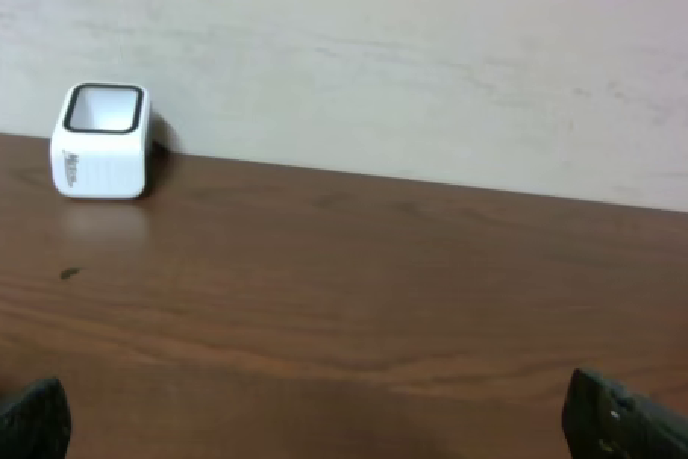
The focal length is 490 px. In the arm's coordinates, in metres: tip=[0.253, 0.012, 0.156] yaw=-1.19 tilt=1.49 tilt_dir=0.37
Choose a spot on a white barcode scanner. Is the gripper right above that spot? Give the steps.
White barcode scanner: at (97, 143)
Where the gripper would land: below the picture
Offset right in the picture ≈ -0.196 m
Offset up in the picture ≈ 0.384 m
Picture right, in the arm's axes = (cos(yaw), sin(yaw)) = (cos(-1.19), sin(-1.19)) = (0.372, -0.928)
Picture up, in the arm's axes = (-sin(yaw), cos(yaw)) = (0.928, 0.372)
Move = offset right · picture right + offset up · picture up = -0.196 · (0.372, -0.928) + 0.384 · (0.928, 0.372) = (0.283, 0.325) m
Goal = tip + move = (0.253, 0.012) + (0.283, 0.325) = (0.536, 0.337) m
Length of the move = √(0.283² + 0.325²) = 0.431 m
Lined up (within 0.02 m)? 0.431 ≥ 0.02, so no
